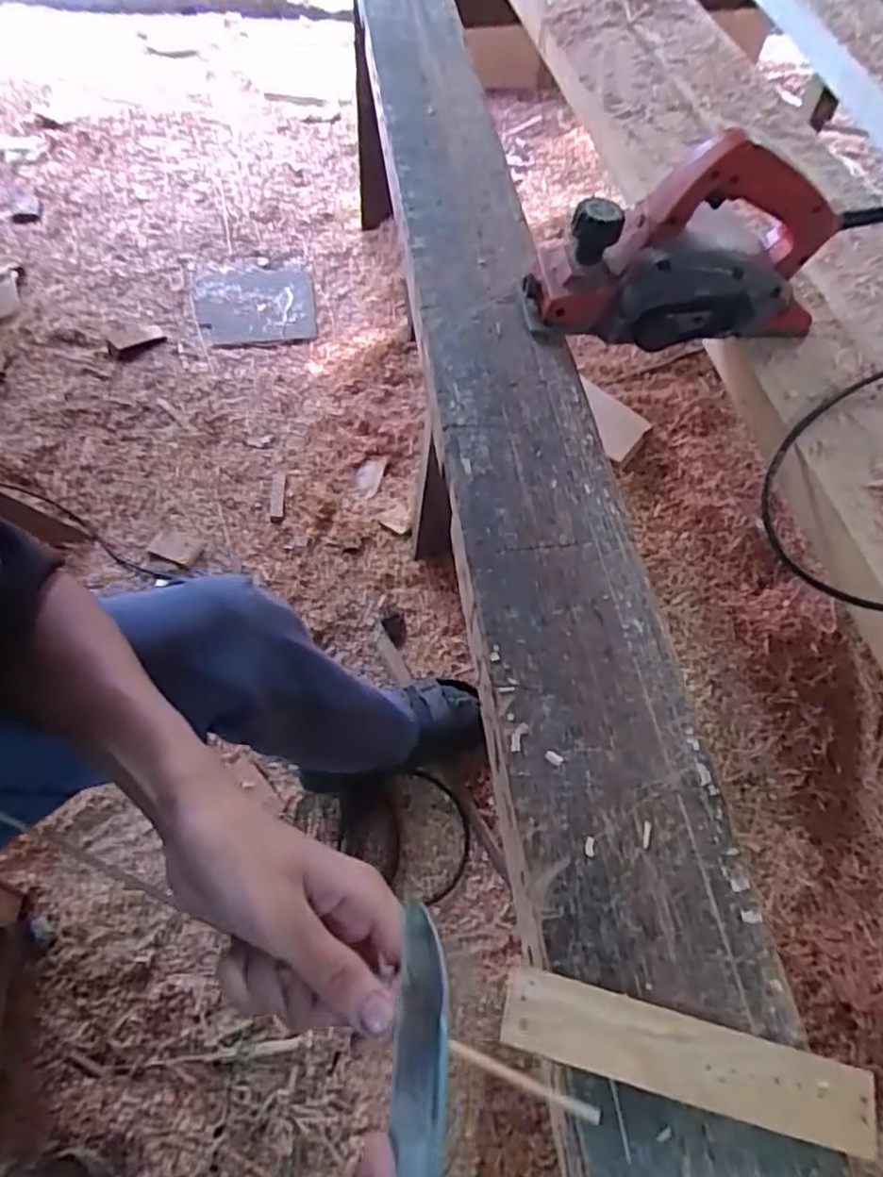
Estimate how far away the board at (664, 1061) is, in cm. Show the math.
Edges: (505, 1004), (875, 1118)
True size: about 19.1 cm
Apparent size = sqrt((875 - 505)^2 + (1118 - 1004)^2) = 387 px
Focal length: about 680 px
Depth = focal length * true size / apparent size = 680 * 19.1 / 387 = 33.6 cm
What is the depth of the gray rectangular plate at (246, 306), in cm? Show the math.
Edges: (194, 311), (315, 301)
True size: about 25.7 cm
Apparent size = sqrt((315 - 194)^2 + (311 - 301)^2) = 121 px
Depth = focal length * true size / apparent size = 680 * 25.7 / 121 = 144.4 cm
